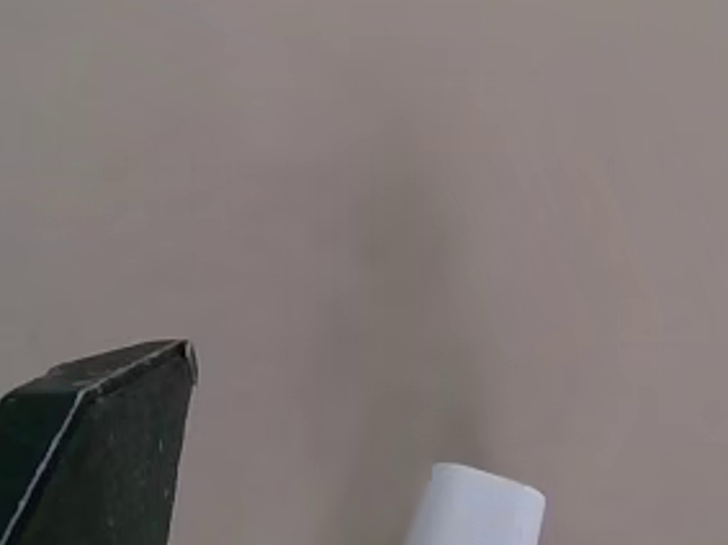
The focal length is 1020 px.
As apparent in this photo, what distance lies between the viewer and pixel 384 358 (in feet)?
0.763

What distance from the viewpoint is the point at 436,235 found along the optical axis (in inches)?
9.95

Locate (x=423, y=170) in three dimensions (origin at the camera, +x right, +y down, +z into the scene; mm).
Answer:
(15, -26, 262)

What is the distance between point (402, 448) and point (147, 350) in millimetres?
131

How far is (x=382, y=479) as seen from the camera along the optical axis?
217 millimetres

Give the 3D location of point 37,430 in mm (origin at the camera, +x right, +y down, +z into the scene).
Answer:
(-23, 11, 71)

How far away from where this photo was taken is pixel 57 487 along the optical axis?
6.9 cm

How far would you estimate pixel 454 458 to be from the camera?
0.723ft

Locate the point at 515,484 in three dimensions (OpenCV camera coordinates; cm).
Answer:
(3.0, 4.1, 19.6)

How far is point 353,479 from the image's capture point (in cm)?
21.6

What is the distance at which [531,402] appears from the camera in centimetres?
23.0

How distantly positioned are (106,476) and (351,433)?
0.480 ft

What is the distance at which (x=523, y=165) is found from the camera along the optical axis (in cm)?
26.9

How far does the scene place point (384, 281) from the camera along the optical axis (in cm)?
24.4
